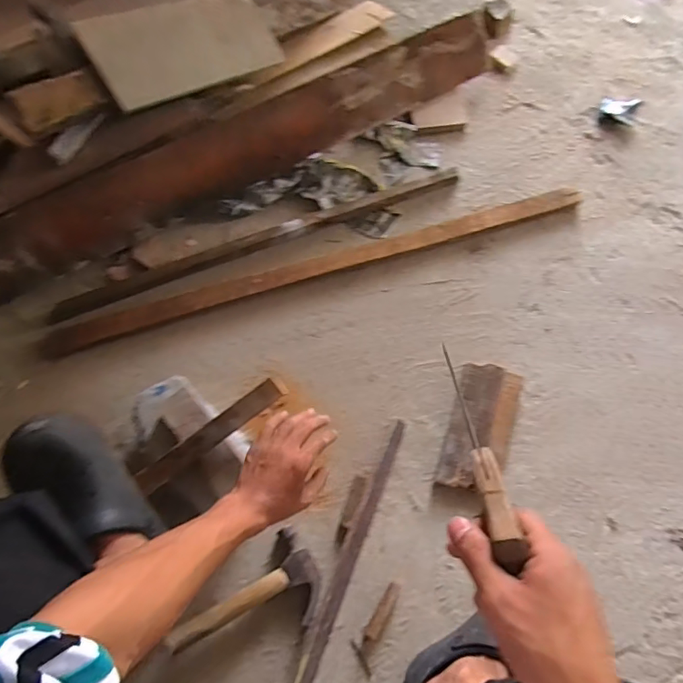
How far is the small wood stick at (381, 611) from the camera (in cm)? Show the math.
Opposite edges: (398, 584), (366, 642)
Real size ≈ 9.1 cm
Size in pixels = sqrt((398 - 366)^2 + (642 - 584)^2) = 66 px
Focal length ≈ 490 px
Distance from the camera = focal length * real size / size in pixels = 490 * 9.1 / 66 = 67.6 cm
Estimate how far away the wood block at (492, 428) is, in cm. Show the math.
Opposite edges: (493, 363), (465, 488)
Real size ≈ 20.6 cm
Size in pixels = sqrt((493 - 465)^2 + (488 - 363)^2) = 128 px
Distance from the camera = focal length * real size / size in pixels = 490 * 20.6 / 128 = 78.9 cm
